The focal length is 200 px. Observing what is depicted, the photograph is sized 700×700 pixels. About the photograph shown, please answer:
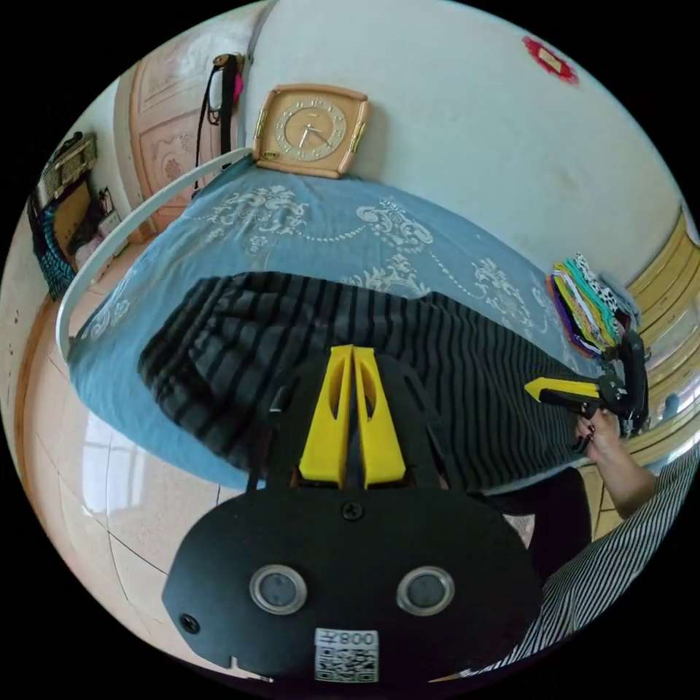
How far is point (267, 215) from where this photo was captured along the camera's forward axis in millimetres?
498

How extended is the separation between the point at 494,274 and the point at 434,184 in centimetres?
55.5

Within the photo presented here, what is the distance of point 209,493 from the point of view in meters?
0.231

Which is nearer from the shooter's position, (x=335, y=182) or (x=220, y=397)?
(x=220, y=397)

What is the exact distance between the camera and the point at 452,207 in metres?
0.834

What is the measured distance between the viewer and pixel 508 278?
0.710 meters

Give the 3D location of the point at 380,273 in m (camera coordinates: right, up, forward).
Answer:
(0.064, 0.211, 0.499)

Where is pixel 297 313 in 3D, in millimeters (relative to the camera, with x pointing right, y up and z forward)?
(-92, 68, 312)

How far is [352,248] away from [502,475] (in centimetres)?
64.2

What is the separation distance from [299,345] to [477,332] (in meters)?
0.419

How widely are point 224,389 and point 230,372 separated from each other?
0.023 m

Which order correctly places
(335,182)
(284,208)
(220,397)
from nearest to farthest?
(220,397), (284,208), (335,182)

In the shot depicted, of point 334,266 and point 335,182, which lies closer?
point 334,266

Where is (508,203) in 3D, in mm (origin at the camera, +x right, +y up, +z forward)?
(813, 805, 712)

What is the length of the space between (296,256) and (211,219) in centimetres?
33.9

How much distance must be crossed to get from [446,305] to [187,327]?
52.3cm

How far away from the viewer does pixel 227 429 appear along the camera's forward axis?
0.674 feet

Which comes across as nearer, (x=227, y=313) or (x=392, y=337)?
(x=227, y=313)

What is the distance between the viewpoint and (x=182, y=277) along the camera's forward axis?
34.2cm

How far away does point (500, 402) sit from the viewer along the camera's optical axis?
0.375 m

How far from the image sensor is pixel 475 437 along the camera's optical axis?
13.10 inches

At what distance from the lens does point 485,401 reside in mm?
371

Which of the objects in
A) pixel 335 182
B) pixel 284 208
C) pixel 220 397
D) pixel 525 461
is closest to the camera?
pixel 220 397
